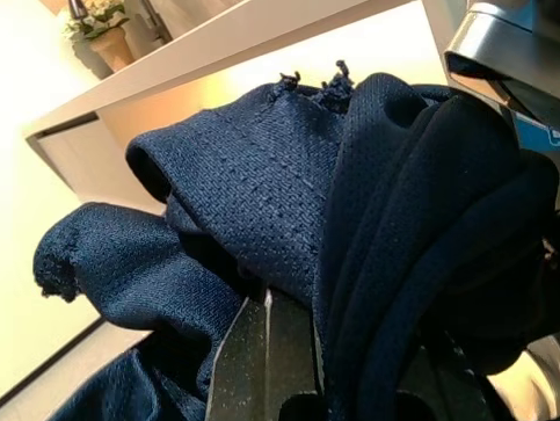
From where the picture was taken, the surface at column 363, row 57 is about 38.6 cm away.
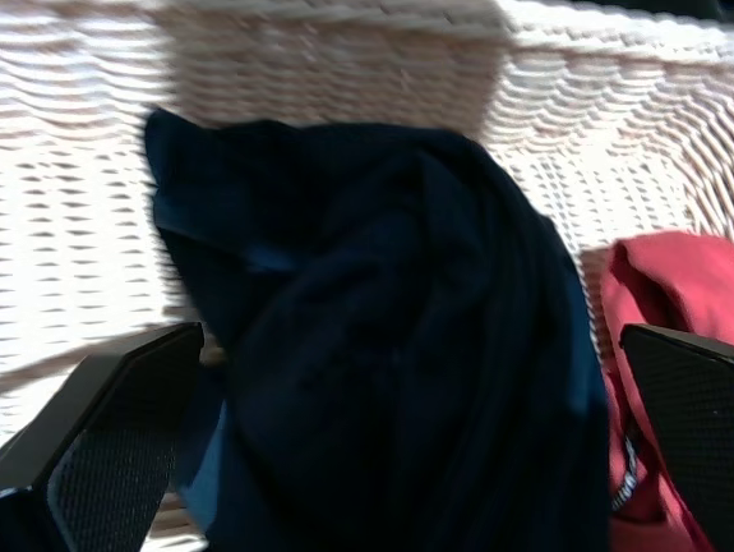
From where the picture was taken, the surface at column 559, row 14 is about 14.7 cm away.
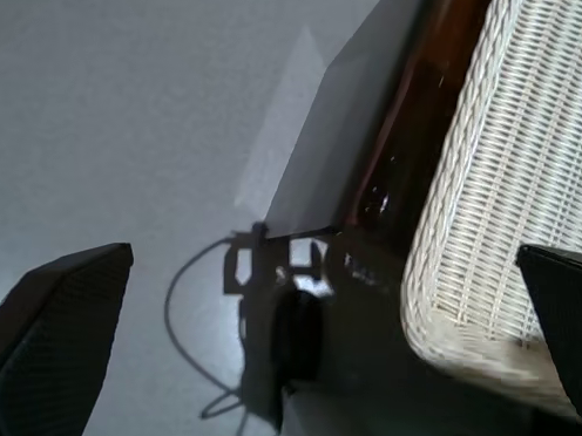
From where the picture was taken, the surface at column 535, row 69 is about 30.3 cm away.
